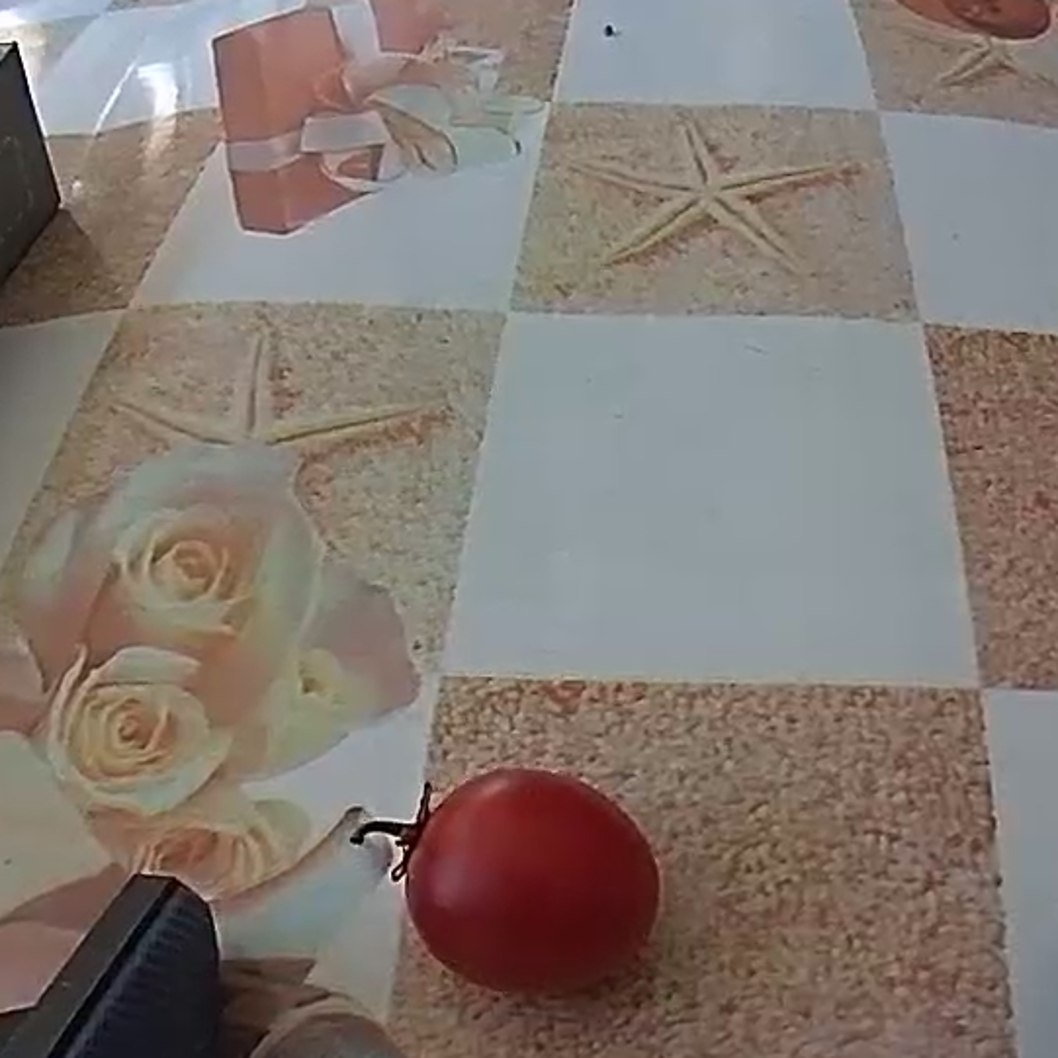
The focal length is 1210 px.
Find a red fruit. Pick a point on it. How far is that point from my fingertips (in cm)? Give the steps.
Where the fingertips would meet: at (645, 888), depth ≈ 13.1 cm
Red fruit: at (530, 877), depth ≈ 10.4 cm
Ahead = object depth - fingertip depth = 10.4 - 13.1 = -2.7 cm
Right of the fingertips ≈ -1.0 cm
Down from the fingertips ≈ -0.8 cm
Straight-line distance = √(ahead² + right² + down²) = √((-2.7)² + (-1.0)² + (-0.8)²) = 3.0 cm
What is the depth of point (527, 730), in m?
0.133
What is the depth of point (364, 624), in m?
0.142
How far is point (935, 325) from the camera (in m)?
0.177
